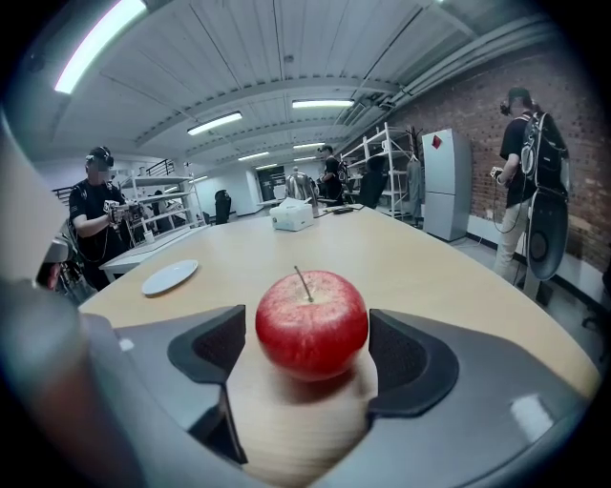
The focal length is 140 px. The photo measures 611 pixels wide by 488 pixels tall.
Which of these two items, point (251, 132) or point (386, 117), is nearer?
point (386, 117)

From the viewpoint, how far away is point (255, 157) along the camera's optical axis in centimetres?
461.2

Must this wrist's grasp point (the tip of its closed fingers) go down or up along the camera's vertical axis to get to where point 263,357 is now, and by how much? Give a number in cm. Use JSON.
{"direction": "down", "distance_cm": 5.6}

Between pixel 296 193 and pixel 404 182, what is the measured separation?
3.213 metres

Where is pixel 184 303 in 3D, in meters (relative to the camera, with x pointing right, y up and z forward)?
(-0.201, -0.107, 0.187)

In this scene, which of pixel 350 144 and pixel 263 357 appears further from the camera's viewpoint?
pixel 350 144

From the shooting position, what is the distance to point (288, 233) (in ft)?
1.540

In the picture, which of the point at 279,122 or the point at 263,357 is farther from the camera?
the point at 279,122

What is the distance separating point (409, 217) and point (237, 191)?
17.580ft

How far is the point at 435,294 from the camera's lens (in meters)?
0.135

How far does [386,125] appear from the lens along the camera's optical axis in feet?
6.879

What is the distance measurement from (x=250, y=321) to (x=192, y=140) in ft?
16.388

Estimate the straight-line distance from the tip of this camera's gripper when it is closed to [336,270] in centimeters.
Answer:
13.8

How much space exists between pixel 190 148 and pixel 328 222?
5294 millimetres

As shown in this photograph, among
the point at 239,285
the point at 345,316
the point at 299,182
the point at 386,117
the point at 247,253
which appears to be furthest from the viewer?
the point at 386,117

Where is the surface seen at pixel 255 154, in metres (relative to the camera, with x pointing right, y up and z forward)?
(-1.771, 2.976, 4.511)

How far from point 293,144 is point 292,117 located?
55.76 inches

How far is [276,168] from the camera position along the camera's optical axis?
478.4 centimetres

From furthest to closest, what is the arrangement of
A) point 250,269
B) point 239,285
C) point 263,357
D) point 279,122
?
point 279,122 → point 250,269 → point 239,285 → point 263,357

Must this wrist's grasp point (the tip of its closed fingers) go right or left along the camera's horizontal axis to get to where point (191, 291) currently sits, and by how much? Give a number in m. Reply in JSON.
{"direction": "left", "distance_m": 0.205}

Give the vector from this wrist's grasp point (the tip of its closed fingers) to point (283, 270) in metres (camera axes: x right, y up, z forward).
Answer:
(-0.035, -0.003, 0.152)

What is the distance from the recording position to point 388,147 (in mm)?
2329

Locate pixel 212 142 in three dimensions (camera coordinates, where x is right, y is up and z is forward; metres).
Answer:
(-2.817, 2.932, 3.431)

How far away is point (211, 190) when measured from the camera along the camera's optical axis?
187.76 inches

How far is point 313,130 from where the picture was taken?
4029 mm

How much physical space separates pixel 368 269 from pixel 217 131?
465.9 cm

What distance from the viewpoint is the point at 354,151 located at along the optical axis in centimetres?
361.4
